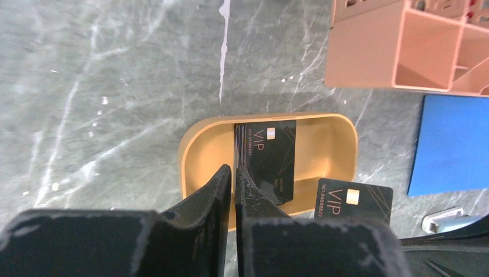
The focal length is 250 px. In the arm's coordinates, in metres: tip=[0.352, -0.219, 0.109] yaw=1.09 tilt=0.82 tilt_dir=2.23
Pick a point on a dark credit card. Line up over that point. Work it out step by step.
Dark credit card: at (345, 198)
Where the gripper would land: (195, 142)
Offset right in the image ≈ 0.090 m
Offset up in the image ≈ -0.033 m
Image right, in the arm's axes = (cos(yaw), sin(yaw)) = (cos(1.09), sin(1.09)) = (0.462, 0.887)
Image up, in the arm's axes = (-sin(yaw), cos(yaw)) = (-0.887, 0.462)
Move = offset right * image right + offset up * image up = 0.090 * (0.462, 0.887) + (-0.033) * (-0.887, 0.462) = (0.071, 0.065) m
New position = tip + move = (0.352, -0.219) + (0.071, 0.065) = (0.423, -0.154) m
Length of the move = sqrt(0.071^2 + 0.065^2) = 0.096 m
Lined up already (within 0.02 m)? 0.096 >= 0.02, so no
